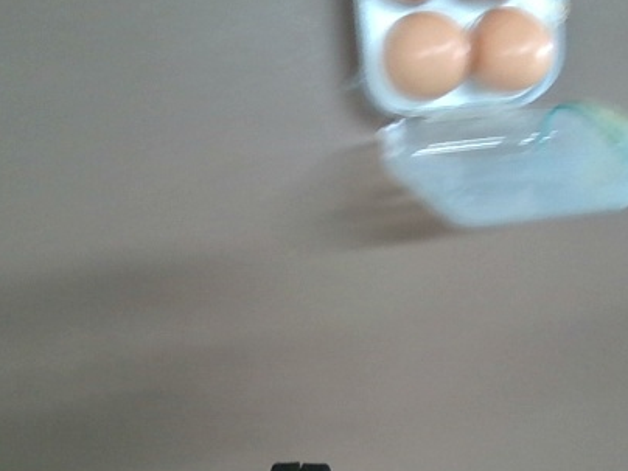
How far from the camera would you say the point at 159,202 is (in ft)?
1.07

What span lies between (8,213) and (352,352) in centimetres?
20.1

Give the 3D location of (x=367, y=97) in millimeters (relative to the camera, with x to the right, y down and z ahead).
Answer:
(29, -75, 331)

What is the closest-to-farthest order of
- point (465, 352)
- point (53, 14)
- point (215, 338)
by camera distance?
point (53, 14) < point (215, 338) < point (465, 352)

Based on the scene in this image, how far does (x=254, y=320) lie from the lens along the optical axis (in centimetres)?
34.4

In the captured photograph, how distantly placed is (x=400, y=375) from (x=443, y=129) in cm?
14.8

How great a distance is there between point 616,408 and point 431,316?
151mm

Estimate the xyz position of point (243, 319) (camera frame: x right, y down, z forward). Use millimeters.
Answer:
(-40, 48, 343)

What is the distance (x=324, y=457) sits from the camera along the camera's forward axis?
365mm

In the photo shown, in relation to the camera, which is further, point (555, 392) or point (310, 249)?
point (555, 392)

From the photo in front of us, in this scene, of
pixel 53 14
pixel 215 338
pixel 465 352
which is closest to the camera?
pixel 53 14

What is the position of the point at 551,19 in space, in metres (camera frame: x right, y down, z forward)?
(0.129, -0.117, 0.327)

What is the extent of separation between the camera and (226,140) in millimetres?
325

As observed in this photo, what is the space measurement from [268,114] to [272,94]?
1.1 cm

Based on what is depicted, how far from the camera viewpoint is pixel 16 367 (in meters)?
0.33

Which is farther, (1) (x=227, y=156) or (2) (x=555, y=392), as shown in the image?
(2) (x=555, y=392)

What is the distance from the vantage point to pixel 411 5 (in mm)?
308

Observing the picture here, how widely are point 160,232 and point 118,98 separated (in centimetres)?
7.1

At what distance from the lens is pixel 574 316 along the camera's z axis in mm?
372

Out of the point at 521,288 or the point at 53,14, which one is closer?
the point at 53,14

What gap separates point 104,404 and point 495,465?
0.25m

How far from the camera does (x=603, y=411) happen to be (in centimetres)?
38.8

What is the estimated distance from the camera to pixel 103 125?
0.32 m
